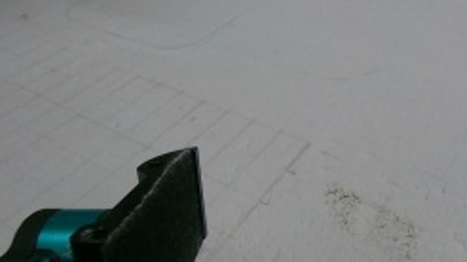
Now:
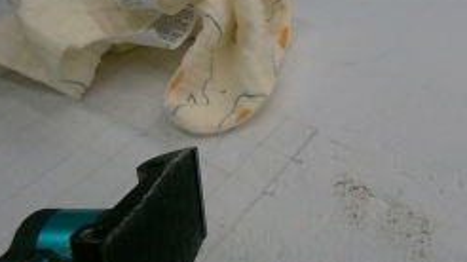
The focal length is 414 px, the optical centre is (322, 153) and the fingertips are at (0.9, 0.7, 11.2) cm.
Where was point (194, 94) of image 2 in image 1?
[193, 110]
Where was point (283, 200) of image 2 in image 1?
[278, 208]
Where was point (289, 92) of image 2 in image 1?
[283, 107]
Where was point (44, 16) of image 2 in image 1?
[51, 38]
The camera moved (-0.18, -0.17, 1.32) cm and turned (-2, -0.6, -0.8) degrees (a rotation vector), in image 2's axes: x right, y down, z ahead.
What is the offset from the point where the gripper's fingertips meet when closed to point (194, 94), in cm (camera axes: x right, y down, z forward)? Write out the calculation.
Same point in image 1: (193, 110)
Lens distortion: small
Corrected for the turn = (193, 110) rotated by (2, 0.6, 0.8) degrees = (198, 94)
Disparity in x = 198 - 194 = 4 px, too small to triangulate
Depth ≈ 22.1 cm
Right of the camera = (x - centre x) · depth / focal length = (194 - 322) · 22.1 / 414 = -6.8 cm
Down from the camera = (y - centre y) · depth / focal length = (94 - 153) · 22.1 / 414 = -3.1 cm
Offset = (right, down, depth) - fingertips = (-6.8, -3.1, 22.1) - (0.9, 0.7, 11.2) = (-7.7, -3.8, 10.9) cm
Is that point where the fingertips would close? no
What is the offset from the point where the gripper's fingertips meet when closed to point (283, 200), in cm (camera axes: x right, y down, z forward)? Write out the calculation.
Same point in image 1: (278, 208)
Lens distortion: small
Corrected for the turn = (278, 208) rotated by (2, 0.6, 0.8) degrees = (282, 193)
Disparity in y = 193 - 200 = -7 px, too small to triangulate
Depth ≈ 18.7 cm
Right of the camera = (x - centre x) · depth / focal length = (283 - 322) · 18.7 / 414 = -1.8 cm
Down from the camera = (y - centre y) · depth / focal length = (200 - 153) · 18.7 / 414 = 2.1 cm
Offset = (right, down, depth) - fingertips = (-1.8, 2.1, 18.7) - (0.9, 0.7, 11.2) = (-2.7, 1.4, 7.5) cm
Is that point where the fingertips would close? no
